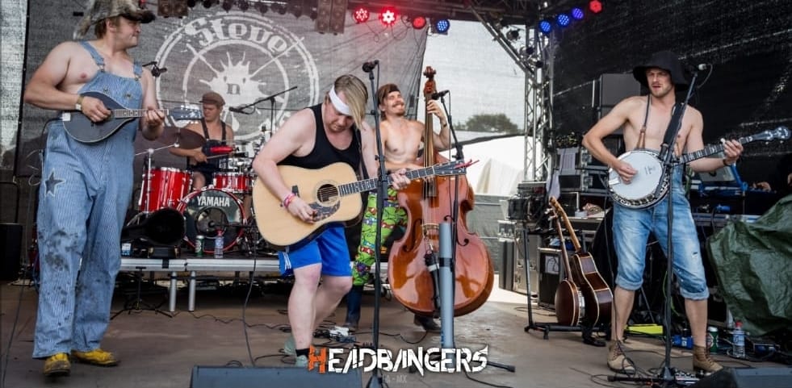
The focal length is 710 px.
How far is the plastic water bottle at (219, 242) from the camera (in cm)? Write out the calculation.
Edges: (220, 229), (218, 258)
Actual span ~ 31.3 cm
Span in pixels = sqrt((220 - 218)**2 + (258 - 229)**2) = 29 px
Depth = focal length * actual span / span in pixels = 710 * 31.3 / 29 = 766.3 cm
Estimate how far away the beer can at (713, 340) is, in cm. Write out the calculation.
Edges: (712, 326), (712, 351)
Actual span ~ 20.8 cm
Span in pixels = 351 - 326 = 25 px
Depth = focal length * actual span / span in pixels = 710 * 20.8 / 25 = 590.7 cm
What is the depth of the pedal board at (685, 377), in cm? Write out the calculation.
Edges: (674, 372), (699, 380)
Actual span ~ 15.5 cm
Span in pixels = sqrt((699 - 674)**2 + (380 - 372)**2) = 26 px
Depth = focal length * actual span / span in pixels = 710 * 15.5 / 26 = 423.3 cm
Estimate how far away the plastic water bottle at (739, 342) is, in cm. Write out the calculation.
Edges: (738, 321), (739, 357)
Actual span ~ 28.6 cm
Span in pixels = sqrt((739 - 738)**2 + (357 - 321)**2) = 36 px
Depth = focal length * actual span / span in pixels = 710 * 28.6 / 36 = 564.1 cm
